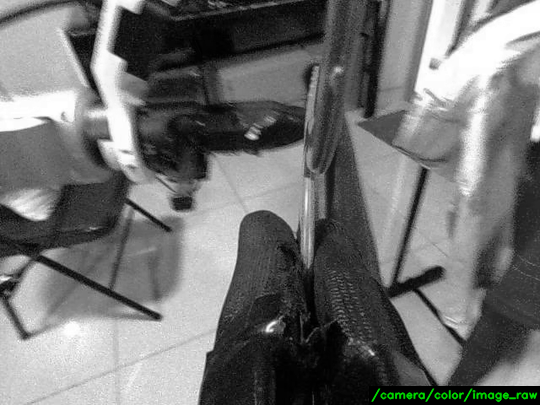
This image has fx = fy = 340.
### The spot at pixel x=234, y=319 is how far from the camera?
Roughly 6.1 cm.

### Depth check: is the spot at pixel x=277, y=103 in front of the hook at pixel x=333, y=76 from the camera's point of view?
No.

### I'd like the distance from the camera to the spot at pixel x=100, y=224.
It's 81.5 cm away.

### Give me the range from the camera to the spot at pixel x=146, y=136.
Its depth is about 19.9 cm.

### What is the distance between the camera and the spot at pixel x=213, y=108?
Looks like 21.2 cm.

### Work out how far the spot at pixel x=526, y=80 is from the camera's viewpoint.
Somewhere near 44.8 cm.

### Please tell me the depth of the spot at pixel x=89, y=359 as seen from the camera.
94.5 cm, roughly.

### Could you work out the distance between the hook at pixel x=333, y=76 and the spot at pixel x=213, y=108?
It's about 16.3 cm.

